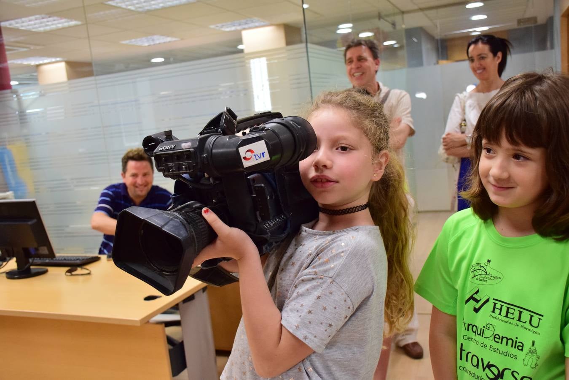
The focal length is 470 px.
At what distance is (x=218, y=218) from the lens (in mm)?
817

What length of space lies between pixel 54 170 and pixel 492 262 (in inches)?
165

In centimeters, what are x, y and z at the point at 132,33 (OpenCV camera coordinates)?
(-122, -126, 379)

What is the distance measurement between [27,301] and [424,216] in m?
2.67

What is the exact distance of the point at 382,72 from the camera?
3609 mm

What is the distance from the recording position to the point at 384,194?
1.08m

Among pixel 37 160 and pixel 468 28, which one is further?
pixel 37 160

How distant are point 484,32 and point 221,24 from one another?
6.18 feet

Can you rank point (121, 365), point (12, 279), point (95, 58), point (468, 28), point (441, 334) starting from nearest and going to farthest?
point (441, 334) < point (121, 365) < point (12, 279) < point (468, 28) < point (95, 58)

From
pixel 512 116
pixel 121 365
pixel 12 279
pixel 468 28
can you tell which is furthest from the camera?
pixel 468 28

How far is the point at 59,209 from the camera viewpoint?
436cm

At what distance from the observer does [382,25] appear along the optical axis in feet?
11.5

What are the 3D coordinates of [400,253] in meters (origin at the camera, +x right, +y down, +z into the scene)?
(0.26, 0.15, 1.08)

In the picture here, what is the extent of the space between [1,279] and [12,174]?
2268 mm

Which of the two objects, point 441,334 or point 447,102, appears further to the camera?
point 447,102

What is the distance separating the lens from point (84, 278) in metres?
2.40

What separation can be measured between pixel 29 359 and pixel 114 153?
6.74 ft

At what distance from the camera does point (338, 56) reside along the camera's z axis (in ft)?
10.5

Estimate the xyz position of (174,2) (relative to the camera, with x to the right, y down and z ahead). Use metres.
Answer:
(-0.85, -1.44, 3.64)

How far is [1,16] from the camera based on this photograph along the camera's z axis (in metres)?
4.16

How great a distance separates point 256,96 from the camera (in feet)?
11.5

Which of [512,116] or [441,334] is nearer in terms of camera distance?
[512,116]

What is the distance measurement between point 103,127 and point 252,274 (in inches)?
142
